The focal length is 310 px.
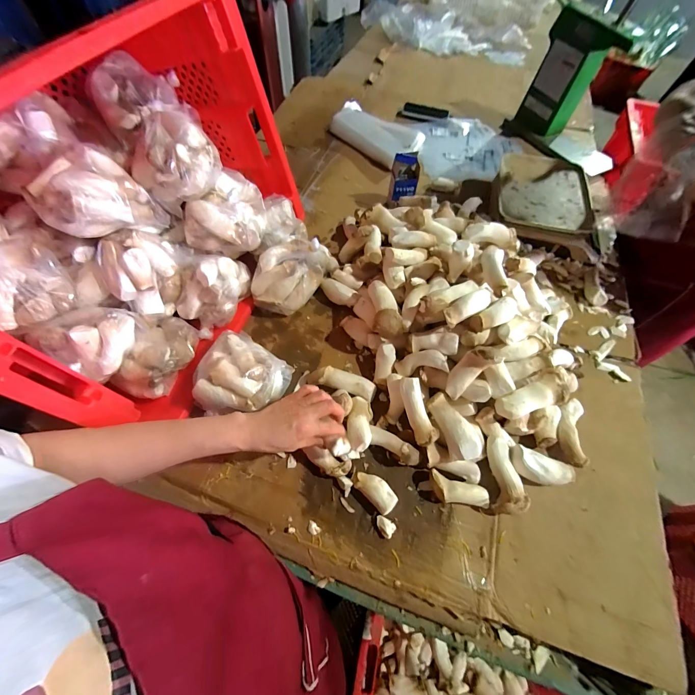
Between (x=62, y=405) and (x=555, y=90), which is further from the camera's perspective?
(x=555, y=90)

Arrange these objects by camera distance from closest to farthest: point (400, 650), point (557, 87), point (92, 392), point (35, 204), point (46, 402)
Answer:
point (46, 402)
point (92, 392)
point (35, 204)
point (400, 650)
point (557, 87)

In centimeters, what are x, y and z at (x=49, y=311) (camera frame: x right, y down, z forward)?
(-44.9, -5.5, 47.4)

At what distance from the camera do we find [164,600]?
0.23 meters

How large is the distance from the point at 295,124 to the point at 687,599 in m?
2.01

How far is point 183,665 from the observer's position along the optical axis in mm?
209

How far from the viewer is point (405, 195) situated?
2.706 ft

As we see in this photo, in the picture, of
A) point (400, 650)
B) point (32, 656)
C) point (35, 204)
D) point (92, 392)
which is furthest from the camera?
point (400, 650)

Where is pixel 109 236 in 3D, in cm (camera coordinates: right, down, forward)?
(-37.6, -17.5, 49.7)

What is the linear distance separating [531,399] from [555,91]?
113.1 cm

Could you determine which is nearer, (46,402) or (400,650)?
(46,402)

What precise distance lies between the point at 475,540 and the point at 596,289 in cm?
59.8

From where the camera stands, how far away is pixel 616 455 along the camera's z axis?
53.2cm

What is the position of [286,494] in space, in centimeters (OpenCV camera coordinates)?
(-9.8, 23.6, 50.4)

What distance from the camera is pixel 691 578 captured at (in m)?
1.00

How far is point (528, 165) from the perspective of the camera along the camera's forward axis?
83.6 centimetres

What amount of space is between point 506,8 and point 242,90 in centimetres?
202.7

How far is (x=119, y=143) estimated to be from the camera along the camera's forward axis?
581 millimetres

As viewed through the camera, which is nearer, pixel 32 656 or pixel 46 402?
pixel 32 656

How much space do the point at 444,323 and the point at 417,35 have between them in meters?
1.64

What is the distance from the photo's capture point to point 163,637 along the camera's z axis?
0.21m

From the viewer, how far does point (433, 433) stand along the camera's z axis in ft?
1.61

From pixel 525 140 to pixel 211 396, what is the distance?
132.6 centimetres
